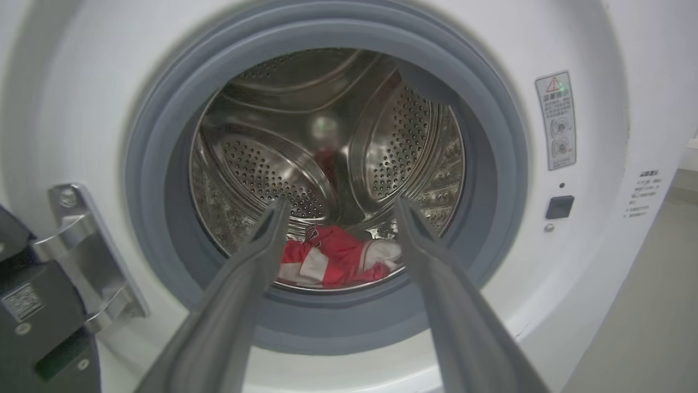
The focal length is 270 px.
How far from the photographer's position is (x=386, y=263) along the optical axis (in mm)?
398

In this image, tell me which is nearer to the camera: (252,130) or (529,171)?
(529,171)

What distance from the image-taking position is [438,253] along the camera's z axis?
0.074 meters

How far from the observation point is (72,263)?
0.208 meters

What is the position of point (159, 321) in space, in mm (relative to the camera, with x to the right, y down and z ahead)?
(-189, 134, 264)

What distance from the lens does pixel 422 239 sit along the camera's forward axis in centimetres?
8.1

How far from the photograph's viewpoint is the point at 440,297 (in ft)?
0.211

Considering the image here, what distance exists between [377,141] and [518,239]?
39.3 cm

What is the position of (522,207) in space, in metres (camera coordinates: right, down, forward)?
(0.156, 0.017, 0.237)

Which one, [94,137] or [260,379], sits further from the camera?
[260,379]

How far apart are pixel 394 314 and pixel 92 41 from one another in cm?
35.0

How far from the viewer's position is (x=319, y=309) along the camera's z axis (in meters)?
0.340

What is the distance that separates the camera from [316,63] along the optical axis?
49.9 centimetres

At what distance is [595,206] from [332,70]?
17.51 inches

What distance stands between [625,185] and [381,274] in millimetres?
270

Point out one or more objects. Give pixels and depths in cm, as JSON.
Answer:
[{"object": "shiny drum", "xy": [262, 164], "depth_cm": 61.1}]

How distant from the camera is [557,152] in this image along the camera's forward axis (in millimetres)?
219

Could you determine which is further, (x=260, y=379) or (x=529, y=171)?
(x=260, y=379)
